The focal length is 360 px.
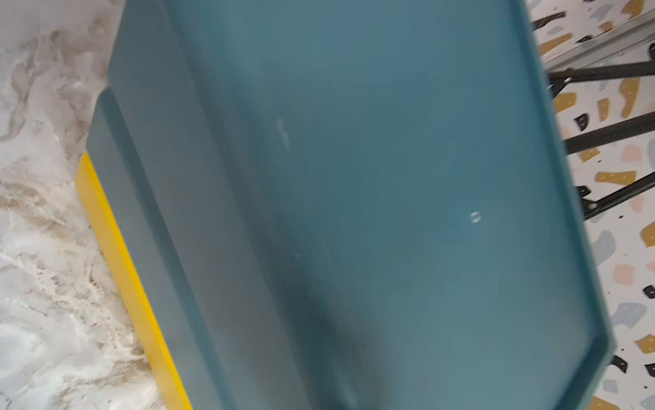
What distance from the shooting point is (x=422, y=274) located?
12.6 centimetres

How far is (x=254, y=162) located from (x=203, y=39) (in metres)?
0.029

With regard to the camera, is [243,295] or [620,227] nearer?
[243,295]

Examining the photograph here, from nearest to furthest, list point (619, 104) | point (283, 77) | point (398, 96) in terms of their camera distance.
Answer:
point (283, 77), point (398, 96), point (619, 104)

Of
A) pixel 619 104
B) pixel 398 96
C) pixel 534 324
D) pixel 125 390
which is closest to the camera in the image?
pixel 398 96

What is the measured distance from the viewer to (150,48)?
0.097 meters

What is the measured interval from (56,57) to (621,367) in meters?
0.881

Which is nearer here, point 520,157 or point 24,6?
point 520,157

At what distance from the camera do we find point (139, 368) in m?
0.246

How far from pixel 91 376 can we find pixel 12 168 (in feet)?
0.482

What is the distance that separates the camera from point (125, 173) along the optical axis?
0.143 meters

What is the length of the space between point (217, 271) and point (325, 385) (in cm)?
4.6

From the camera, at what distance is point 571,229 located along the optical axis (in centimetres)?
21.0

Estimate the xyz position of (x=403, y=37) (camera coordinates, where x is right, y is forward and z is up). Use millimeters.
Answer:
(24, 138, 52)

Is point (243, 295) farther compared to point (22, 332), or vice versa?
point (22, 332)

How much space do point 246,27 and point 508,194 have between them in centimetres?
13.2

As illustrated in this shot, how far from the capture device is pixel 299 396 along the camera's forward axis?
9.7 centimetres

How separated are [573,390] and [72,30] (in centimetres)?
38.3

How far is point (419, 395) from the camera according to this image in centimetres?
11.5

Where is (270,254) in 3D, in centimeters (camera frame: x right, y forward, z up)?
(-1.5, 9.0, -1.2)

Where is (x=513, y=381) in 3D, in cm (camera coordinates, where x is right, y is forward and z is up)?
(7.4, 15.5, -6.8)

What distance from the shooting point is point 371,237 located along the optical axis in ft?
0.367

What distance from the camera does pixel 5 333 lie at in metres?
0.198
